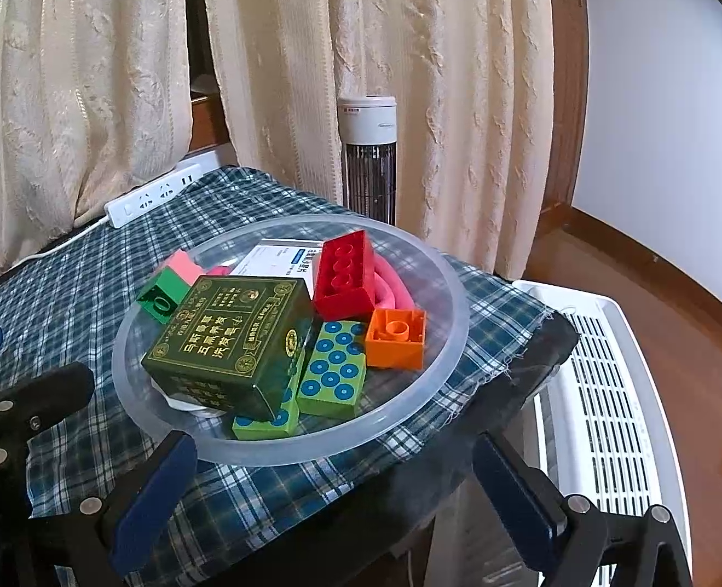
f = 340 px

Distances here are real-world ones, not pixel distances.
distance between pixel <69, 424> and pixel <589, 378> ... 20.1 inches
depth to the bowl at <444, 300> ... 8.1 inches
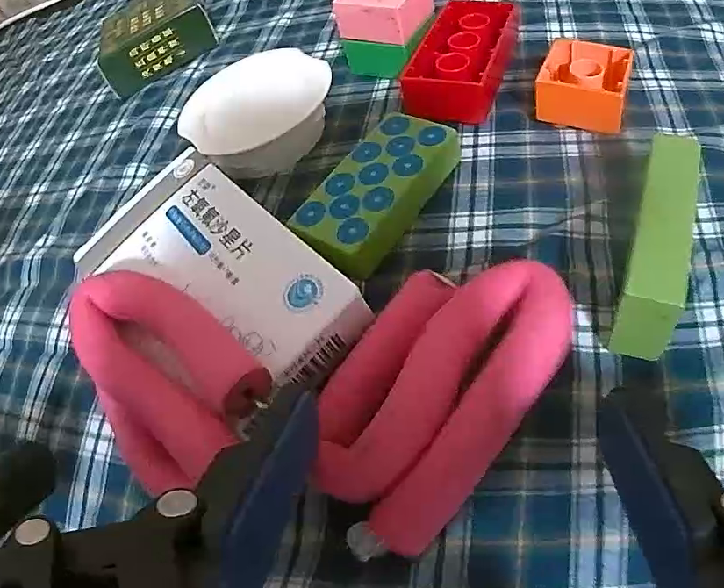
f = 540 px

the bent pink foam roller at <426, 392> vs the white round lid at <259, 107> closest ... The bent pink foam roller
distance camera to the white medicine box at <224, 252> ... 6.7 inches
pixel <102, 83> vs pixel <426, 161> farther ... Pixel <102, 83>
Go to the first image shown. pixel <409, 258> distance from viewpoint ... 10.0 inches
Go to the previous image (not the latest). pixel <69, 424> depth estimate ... 6.1 inches
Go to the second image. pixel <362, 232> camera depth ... 6.4 inches
